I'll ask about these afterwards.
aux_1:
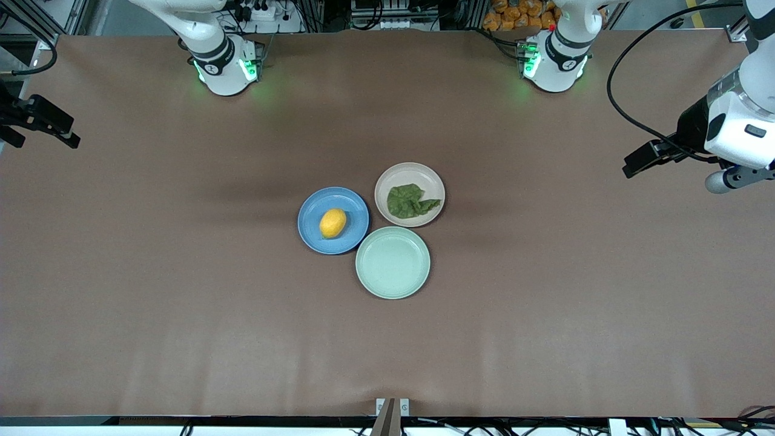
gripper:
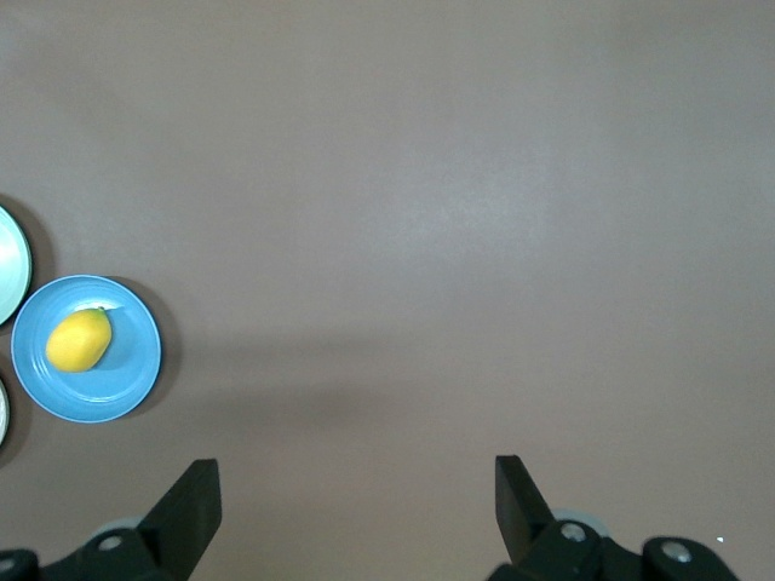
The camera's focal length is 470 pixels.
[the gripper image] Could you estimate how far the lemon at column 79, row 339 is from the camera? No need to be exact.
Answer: 0.57 metres
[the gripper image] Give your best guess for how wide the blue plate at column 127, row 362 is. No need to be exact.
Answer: 0.19 metres
